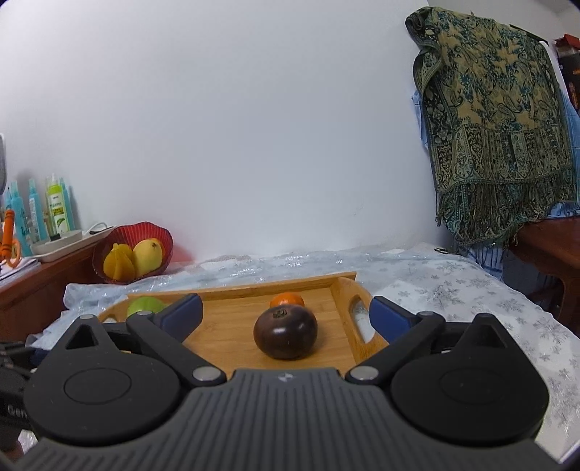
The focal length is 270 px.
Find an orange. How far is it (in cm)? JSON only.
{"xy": [297, 296], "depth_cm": 31.7}
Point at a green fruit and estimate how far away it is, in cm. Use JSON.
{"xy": [145, 303], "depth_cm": 27.6}
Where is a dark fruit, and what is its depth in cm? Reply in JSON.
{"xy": [286, 329], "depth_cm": 24.6}
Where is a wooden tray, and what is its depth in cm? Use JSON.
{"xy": [224, 337], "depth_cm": 30.5}
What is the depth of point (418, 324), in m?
0.08
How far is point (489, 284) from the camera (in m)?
0.35
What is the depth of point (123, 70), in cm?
61.5
